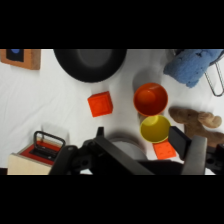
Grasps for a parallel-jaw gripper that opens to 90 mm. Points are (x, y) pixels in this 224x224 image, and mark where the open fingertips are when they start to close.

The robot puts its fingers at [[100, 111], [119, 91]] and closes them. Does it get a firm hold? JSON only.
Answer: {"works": false, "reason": "finger_hits_object"}

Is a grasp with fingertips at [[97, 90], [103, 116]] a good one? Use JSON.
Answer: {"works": true}

